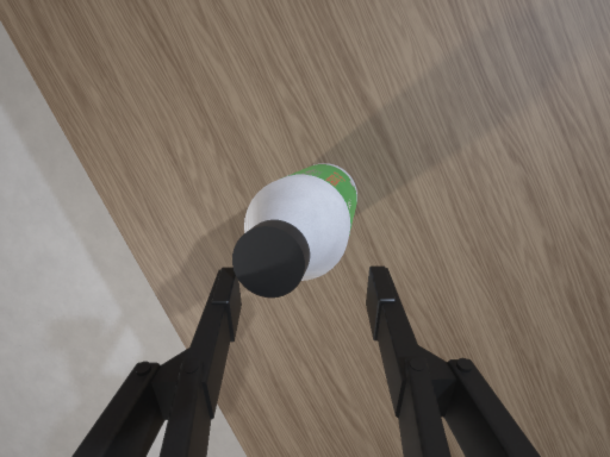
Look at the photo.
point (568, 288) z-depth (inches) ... 12.2
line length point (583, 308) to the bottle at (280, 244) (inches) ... 11.7
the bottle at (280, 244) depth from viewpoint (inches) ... 5.8
